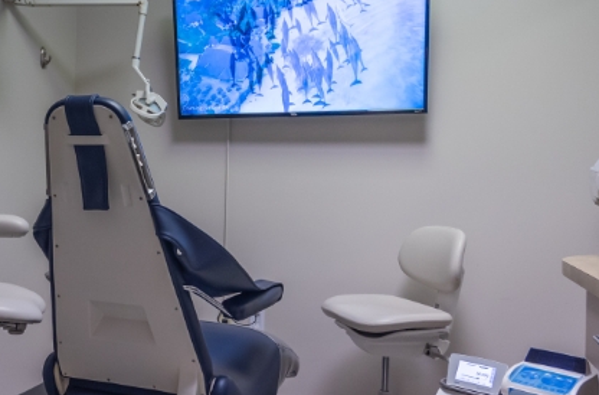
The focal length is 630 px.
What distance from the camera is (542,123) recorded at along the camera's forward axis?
2.82m

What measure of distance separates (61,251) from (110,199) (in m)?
0.20

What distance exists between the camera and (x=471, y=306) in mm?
2834

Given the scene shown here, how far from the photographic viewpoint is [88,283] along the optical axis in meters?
1.43

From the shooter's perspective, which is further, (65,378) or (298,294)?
(298,294)

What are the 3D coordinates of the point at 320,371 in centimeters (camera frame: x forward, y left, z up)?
(293, -7, -79)

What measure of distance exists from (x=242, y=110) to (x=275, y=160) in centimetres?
28

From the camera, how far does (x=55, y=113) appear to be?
133 centimetres

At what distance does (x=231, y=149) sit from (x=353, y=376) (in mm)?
1183

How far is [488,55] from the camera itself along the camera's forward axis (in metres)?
2.85

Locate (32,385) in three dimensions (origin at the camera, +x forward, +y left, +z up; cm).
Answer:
(273, 125, -89)

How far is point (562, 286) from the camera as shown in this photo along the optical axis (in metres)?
2.81

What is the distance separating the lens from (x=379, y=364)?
2.88 meters

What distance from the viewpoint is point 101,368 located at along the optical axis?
1492mm

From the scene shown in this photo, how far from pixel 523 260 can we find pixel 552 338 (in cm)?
33

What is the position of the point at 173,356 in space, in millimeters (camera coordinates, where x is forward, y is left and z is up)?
(1434, 301, -374)

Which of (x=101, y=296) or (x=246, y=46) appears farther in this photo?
(x=246, y=46)

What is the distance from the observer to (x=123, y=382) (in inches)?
58.7

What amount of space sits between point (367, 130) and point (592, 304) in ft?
4.67

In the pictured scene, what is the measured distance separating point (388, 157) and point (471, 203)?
39 cm

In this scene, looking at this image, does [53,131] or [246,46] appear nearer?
[53,131]
